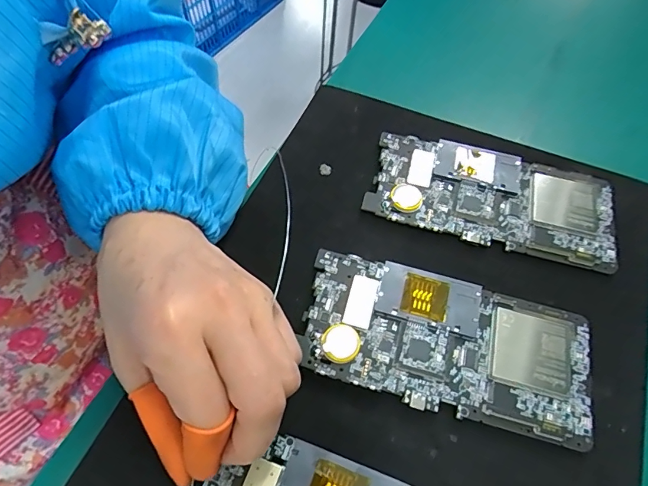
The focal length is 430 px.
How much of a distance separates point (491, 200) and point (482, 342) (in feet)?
0.305

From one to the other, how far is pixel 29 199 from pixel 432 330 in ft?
0.828

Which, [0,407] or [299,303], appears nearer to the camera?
[299,303]

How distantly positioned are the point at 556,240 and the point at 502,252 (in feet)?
0.113

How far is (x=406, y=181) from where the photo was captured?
28.3 centimetres

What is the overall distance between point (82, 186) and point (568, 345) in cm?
26.7

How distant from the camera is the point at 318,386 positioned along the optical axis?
225mm

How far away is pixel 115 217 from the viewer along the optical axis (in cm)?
21.7

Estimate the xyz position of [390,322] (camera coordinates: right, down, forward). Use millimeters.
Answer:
(36, 44, 237)

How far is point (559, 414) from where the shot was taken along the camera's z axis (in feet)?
0.707

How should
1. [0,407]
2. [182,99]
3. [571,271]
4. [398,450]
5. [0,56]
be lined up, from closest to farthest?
1. [0,56]
2. [398,450]
3. [182,99]
4. [571,271]
5. [0,407]

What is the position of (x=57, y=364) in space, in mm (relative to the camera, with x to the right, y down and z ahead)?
(-187, 85, 305)

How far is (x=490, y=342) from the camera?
0.233 meters

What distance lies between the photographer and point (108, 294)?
0.652 ft

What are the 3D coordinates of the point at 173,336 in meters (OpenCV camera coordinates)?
(-0.055, 0.035, 0.160)

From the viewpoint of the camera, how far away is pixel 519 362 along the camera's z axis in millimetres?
226

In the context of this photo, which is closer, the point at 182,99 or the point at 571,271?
the point at 182,99

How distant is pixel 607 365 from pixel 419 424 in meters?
0.105

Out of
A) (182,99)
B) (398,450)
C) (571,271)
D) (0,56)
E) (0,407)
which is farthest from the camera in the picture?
(0,407)

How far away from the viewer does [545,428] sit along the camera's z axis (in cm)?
21.0

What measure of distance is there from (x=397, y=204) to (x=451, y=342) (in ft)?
0.295

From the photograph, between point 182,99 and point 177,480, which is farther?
point 182,99

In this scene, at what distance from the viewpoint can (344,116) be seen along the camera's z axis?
33.5cm
